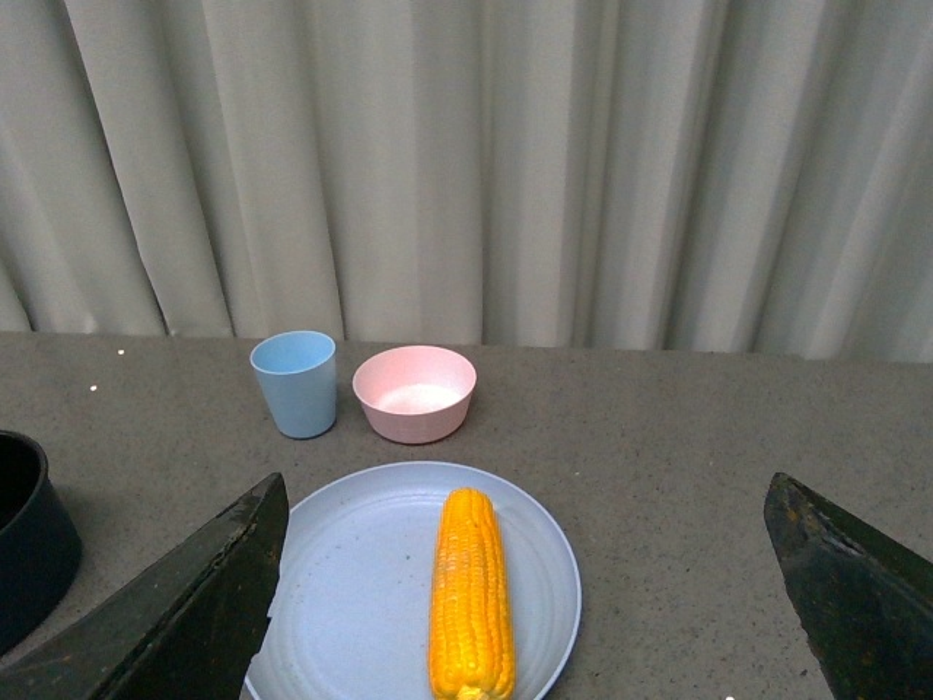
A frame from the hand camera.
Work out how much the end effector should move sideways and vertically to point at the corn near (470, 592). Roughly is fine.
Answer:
Left 7 millimetres / down 229 millimetres
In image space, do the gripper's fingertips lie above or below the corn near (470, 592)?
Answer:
Above
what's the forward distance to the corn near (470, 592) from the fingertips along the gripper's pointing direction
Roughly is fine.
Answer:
About 156 millimetres
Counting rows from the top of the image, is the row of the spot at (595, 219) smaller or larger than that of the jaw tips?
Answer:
Smaller
